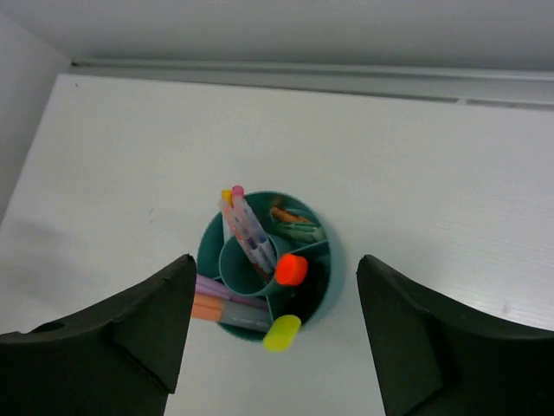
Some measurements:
**What's the approach-axis offset to the orange-capped marker at column 291, row 270 from the fingertips, in m? Reply in plain English.**
The remaining forward travel before the fingers are even with the orange-capped marker at column 291, row 270 is 0.067 m.

**Quick one: lateral offset from the jaws to the orange-capped marker at column 291, row 270, in m? Reply in plain English.**
To be in line with the orange-capped marker at column 291, row 270, the fingertips should slide 0.010 m to the right.

